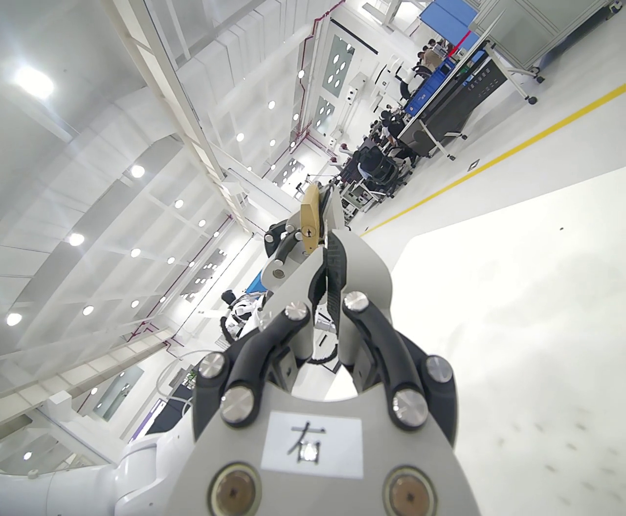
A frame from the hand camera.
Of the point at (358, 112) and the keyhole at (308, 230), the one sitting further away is the point at (358, 112).
